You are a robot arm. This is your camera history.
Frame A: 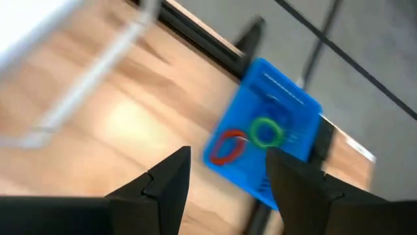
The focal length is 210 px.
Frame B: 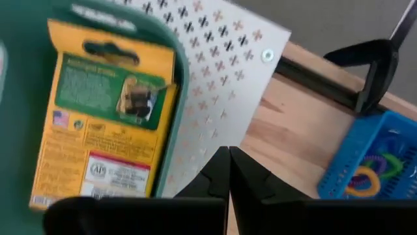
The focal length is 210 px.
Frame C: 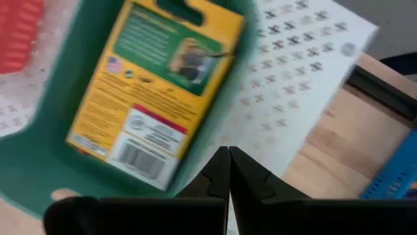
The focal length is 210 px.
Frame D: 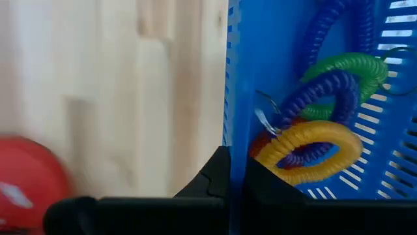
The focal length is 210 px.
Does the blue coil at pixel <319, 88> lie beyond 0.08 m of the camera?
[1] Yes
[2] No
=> [1]
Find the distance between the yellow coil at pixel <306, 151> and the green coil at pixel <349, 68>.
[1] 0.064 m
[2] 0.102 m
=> [1]
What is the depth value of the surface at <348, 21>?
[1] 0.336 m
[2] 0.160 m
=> [2]
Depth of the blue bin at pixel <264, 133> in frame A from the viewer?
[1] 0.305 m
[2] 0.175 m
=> [1]
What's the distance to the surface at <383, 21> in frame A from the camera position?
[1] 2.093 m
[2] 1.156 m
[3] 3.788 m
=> [1]
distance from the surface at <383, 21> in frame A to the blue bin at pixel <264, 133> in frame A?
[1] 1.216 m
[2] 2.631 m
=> [2]
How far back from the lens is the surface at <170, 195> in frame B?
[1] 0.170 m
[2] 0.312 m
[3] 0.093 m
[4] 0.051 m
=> [1]
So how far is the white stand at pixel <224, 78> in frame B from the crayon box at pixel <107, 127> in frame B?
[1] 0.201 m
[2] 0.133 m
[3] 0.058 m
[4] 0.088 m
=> [4]
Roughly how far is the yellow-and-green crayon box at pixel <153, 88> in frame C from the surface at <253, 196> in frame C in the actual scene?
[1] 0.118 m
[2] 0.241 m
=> [1]
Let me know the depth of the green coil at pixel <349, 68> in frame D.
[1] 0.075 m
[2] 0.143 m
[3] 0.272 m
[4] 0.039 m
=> [2]
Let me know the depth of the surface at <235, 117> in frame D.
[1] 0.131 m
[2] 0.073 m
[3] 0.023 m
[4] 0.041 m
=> [2]
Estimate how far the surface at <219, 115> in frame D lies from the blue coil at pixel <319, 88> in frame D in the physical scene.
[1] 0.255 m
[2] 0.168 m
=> [2]
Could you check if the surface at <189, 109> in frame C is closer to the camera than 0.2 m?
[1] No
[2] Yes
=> [2]
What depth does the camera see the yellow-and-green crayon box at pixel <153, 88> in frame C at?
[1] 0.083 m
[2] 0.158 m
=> [2]
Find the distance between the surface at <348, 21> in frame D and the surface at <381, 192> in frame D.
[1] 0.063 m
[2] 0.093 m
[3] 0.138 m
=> [3]
